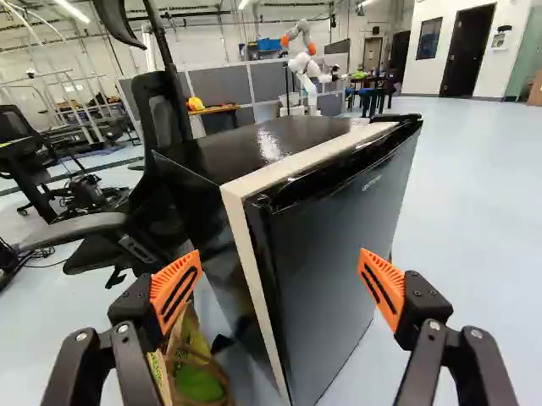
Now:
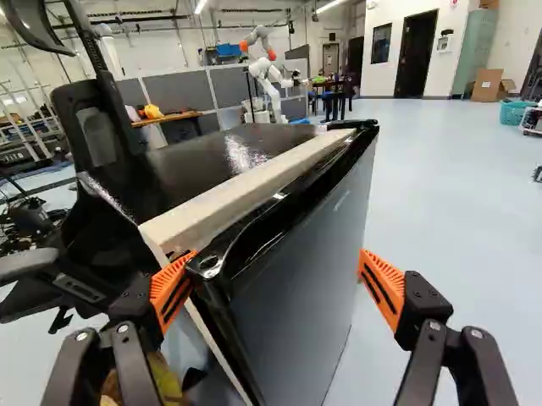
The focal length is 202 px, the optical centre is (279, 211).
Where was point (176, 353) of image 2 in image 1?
[206, 321]
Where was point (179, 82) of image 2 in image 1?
[221, 76]
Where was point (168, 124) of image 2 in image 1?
[208, 117]
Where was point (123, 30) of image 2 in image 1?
[171, 24]
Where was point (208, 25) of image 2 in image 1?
[250, 20]
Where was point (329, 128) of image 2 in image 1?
[371, 121]
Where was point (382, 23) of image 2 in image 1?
[431, 17]
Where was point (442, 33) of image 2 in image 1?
[499, 29]
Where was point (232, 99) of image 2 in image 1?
[269, 93]
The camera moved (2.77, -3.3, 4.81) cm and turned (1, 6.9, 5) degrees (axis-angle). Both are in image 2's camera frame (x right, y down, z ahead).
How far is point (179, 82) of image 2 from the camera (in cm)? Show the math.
In image 1: (221, 76)
Lens distortion: small
Corrected for the turn = (221, 76) rotated by (-1, -6.9, -5) degrees = (182, 82)
Disparity in x = 182 - 179 = 3 px, too small to triangulate
Depth ≈ 260.1 cm
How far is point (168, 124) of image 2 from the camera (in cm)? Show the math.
In image 1: (208, 117)
Lens distortion: small
Corrected for the turn = (208, 117) rotated by (-1, -6.9, -5) degrees = (172, 124)
Disparity in x = 172 - 168 = 4 px, too small to triangulate
Depth ≈ 274.3 cm
